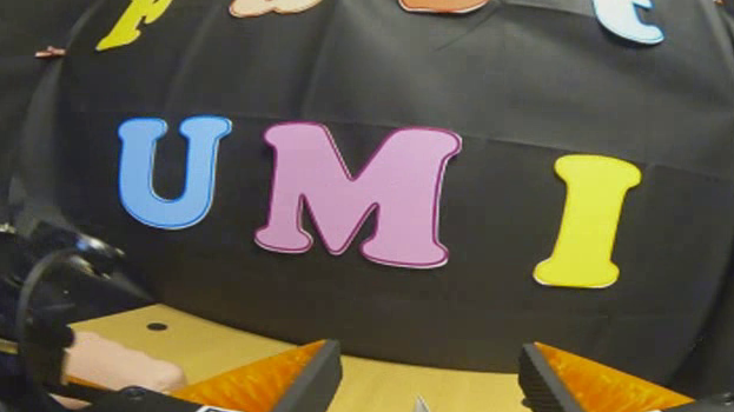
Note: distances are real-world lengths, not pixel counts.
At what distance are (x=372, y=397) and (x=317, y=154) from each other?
51.9cm

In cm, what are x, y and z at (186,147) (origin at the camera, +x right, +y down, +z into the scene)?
(-43.0, -15.7, 73.8)

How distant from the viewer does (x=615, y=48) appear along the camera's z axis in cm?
51.1

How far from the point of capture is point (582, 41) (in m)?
0.53

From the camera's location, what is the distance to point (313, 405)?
0.344 feet

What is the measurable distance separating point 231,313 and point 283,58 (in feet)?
2.12

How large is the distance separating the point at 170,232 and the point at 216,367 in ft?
1.23

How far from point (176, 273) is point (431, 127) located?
2.354ft

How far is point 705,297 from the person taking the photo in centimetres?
48.0

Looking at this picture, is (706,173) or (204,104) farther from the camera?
(204,104)

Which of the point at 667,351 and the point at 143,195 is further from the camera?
the point at 143,195

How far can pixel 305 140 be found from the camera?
2.152ft

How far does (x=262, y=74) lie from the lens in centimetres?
67.7

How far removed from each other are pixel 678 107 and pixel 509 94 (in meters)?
0.38

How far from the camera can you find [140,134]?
76.6 centimetres

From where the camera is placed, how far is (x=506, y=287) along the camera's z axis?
60.0cm

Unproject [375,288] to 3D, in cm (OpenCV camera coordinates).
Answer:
(1.3, 17.6, 65.7)

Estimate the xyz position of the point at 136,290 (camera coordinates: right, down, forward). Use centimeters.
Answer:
(-68.7, 25.2, 81.6)

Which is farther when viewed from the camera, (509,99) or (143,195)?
(143,195)

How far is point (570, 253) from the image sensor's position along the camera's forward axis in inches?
22.22

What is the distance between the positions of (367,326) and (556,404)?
0.63 metres
